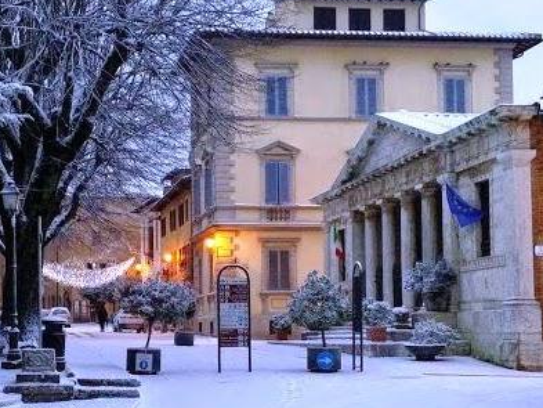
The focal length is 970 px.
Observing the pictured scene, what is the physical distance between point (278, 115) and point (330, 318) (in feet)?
60.8

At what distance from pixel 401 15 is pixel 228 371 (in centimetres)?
2660

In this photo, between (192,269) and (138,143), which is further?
(192,269)

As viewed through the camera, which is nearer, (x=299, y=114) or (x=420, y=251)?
(x=420, y=251)

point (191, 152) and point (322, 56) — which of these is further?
point (322, 56)

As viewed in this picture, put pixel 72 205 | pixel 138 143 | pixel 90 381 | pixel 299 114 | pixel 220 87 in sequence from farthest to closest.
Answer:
1. pixel 299 114
2. pixel 72 205
3. pixel 138 143
4. pixel 220 87
5. pixel 90 381

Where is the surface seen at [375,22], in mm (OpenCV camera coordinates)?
(4358, -7649, 41734)

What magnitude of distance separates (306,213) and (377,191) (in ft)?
29.4

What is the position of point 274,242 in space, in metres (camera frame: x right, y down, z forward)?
(0.10, 1.58, 39.47)

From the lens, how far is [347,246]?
33534mm

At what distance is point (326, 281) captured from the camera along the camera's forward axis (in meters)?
22.1

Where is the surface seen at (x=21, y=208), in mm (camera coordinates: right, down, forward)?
(-4762, 75, 18170)

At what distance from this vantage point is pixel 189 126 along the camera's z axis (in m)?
20.8

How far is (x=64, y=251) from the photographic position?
4887 centimetres

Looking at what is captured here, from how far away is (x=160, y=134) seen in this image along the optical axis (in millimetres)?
21080

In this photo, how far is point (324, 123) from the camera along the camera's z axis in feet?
129

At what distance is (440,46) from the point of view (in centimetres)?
3971

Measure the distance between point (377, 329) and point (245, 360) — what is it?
4948 millimetres

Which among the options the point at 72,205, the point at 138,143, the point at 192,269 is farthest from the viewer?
the point at 192,269

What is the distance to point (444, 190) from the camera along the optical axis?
83.9 ft

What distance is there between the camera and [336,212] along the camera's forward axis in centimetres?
3473

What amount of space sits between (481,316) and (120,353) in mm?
8853

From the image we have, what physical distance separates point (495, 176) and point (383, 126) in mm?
8057
